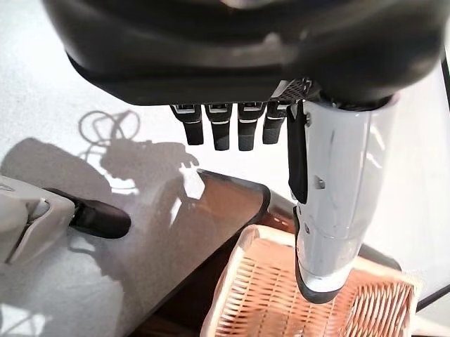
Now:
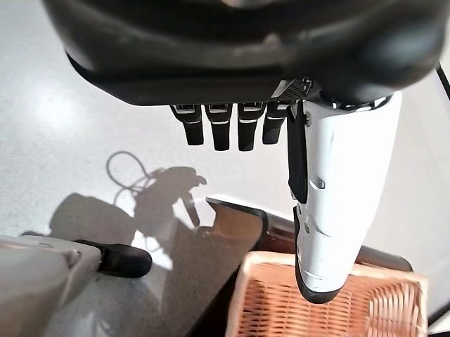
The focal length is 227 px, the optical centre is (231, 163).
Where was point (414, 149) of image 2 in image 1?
[410, 156]
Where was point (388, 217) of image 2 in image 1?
[372, 218]
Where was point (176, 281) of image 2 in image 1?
[154, 248]
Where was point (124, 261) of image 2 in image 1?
[99, 219]
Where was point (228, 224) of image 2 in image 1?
[216, 199]
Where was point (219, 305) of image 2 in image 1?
[195, 279]
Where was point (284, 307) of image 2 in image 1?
[270, 290]
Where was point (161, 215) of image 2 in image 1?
[147, 179]
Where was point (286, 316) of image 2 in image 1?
[271, 299]
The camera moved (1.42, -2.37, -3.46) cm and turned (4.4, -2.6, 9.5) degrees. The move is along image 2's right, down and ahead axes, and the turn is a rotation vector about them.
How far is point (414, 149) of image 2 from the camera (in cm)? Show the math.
In image 1: (410, 156)
Lens distortion: small
Without the rotation = (410, 156) rotated by (-4.4, 2.6, -9.5) degrees = (424, 142)
Disparity in x = 424 - 414 = 10 px
Pixels from centre = 424 - 231 = 193 px
Depth = (focal length × move right - pixels from centre × move ahead) / disparity = (227 × 1.42 - 193 × (-3.46)) / 10 = (322.34 - (-667.78)) / 10 = 990.12 / 10 = 99.0 cm
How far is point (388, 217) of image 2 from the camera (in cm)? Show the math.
In image 1: (372, 218)
Lens distortion: small
Without the rotation = (372, 218) rotated by (-4.4, 2.6, -9.5) degrees = (399, 212)
Disparity in x = 399 - 388 = 11 px
Pixels from centre = 399 - 231 = 168 px
Depth = (focal length × move right - pixels from centre × move ahead) / disparity = (227 × 1.42 - 168 × (-3.46)) / 11 = (322.34 - (-581.28)) / 11 = 903.62 / 11 = 82.1 cm
